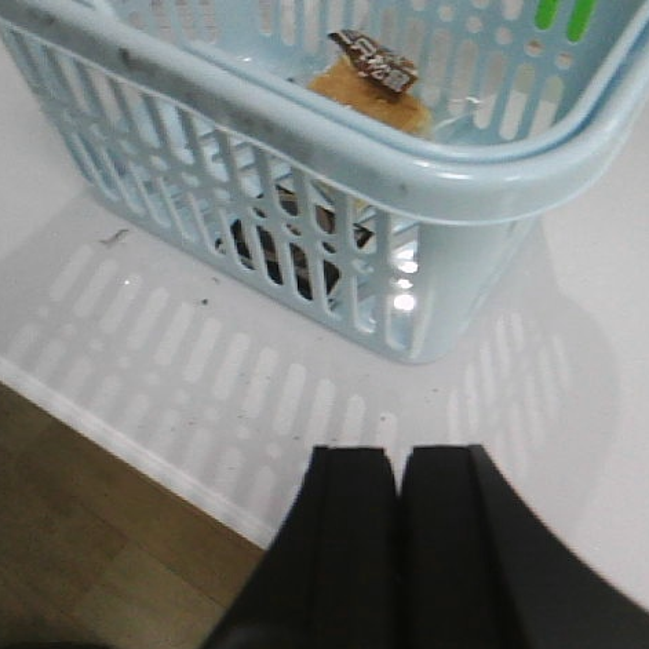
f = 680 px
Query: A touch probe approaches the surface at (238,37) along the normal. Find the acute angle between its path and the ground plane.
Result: 1°.
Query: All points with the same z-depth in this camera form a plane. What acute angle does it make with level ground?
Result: 31°.
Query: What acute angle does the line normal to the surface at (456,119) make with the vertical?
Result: 80°.
